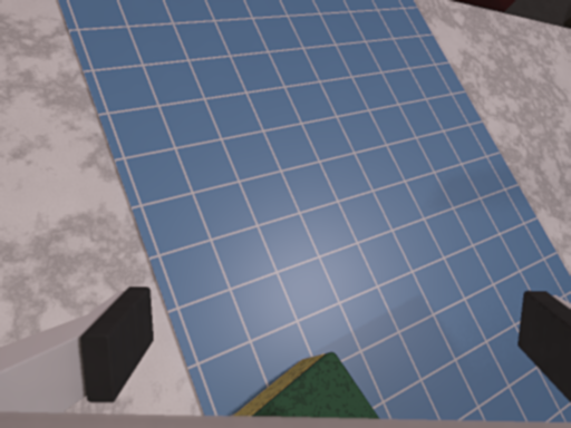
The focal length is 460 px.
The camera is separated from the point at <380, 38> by 356 millimetres.
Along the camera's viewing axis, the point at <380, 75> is 340 millimetres out.
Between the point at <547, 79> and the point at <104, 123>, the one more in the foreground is the point at <104, 123>.
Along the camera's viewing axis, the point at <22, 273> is 209 millimetres out.
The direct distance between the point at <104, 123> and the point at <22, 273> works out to 88 millimetres.
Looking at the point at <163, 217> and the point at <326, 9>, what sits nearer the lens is the point at <163, 217>.
